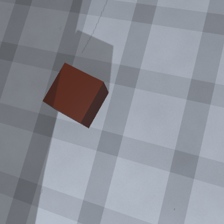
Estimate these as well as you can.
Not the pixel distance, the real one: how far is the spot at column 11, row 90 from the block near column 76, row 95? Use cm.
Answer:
Between the spot at column 11, row 90 and the block near column 76, row 95, the distance is 7.5 centimeters.
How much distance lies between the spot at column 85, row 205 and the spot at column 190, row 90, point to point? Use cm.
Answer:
distance from the spot at column 85, row 205 to the spot at column 190, row 90 is roughly 11.9 centimeters
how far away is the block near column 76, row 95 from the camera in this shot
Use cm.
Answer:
The z-distance from the camera to the block near column 76, row 95 is 22.3 centimeters.
